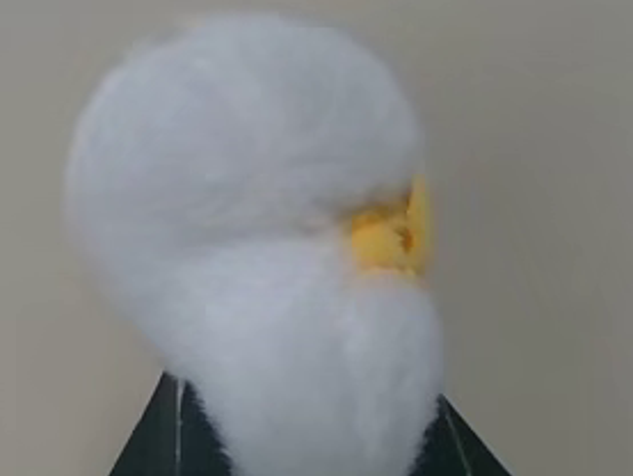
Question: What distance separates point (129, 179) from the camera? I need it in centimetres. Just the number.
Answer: 8

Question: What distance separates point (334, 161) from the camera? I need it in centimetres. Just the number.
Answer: 7

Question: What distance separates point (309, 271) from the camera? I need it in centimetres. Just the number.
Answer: 7

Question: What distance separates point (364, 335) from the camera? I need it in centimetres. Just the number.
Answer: 7

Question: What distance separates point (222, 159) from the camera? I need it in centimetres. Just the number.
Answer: 7

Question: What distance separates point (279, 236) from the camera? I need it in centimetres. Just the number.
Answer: 7

